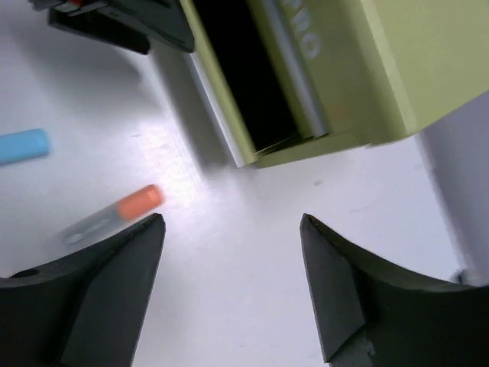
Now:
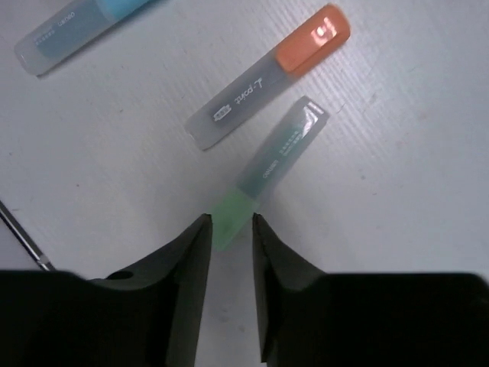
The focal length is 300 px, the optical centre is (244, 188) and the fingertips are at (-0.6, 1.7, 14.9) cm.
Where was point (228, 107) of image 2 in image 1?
[81, 235]
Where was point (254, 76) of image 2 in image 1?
[102, 217]
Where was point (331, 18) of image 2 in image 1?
[151, 193]
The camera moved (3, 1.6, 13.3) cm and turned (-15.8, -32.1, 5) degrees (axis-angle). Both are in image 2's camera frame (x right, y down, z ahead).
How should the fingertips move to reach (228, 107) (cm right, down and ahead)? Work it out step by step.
Same point in image 1: (81, 235)
Lens distortion: small
Without the rotation = (81, 235) rotated by (15.8, 32.1, -5) degrees = (265, 154)
Parallax in y = 154 - 107 = 47 px
Pixels from centre = 154 - 188 = -34 px
Depth = (focal length * move down - pixels from centre * move ahead) / parallax = (300 * 1.6 - (-34) * 13.3) / 47 = (480 - (-452.2)) / 47 = 932.2 / 47 = 19.8 cm
Right of the camera = (x - centre x) * depth / focal length = (228 - 244) * 19.8 / 300 = -1.1 cm
Down from the camera = (y - centre y) * depth / focal length = (107 - 188) * 19.8 / 300 = -5.3 cm
Offset = (right, down, depth) - fingertips = (-1.1, -5.3, 19.8) - (-0.6, 1.7, 14.9) = (-0.5, -7.0, 4.9) cm
If I closed now, would that point be between the fingertips? no
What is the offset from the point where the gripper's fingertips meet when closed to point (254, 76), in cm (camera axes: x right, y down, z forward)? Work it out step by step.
Same point in image 1: (102, 217)
Lens distortion: small
Without the rotation = (102, 217) rotated by (15.8, 32.1, -5) degrees = (279, 137)
Parallax in y = 137 - 76 = 61 px
Pixels from centre = 137 - 188 = -51 px
Depth = (focal length * move down - pixels from centre * move ahead) / parallax = (300 * 1.6 - (-51) * 13.3) / 61 = (480 - (-678.3)) / 61 = 1158.3 / 61 = 19.0 cm
Right of the camera = (x - centre x) * depth / focal length = (254 - 244) * 19.0 / 300 = 0.6 cm
Down from the camera = (y - centre y) * depth / focal length = (76 - 188) * 19.0 / 300 = -7.1 cm
Offset = (right, down, depth) - fingertips = (0.6, -7.1, 19.0) - (-0.6, 1.7, 14.9) = (1.2, -8.8, 4.1) cm
If I closed now, would that point be between the fingertips? no
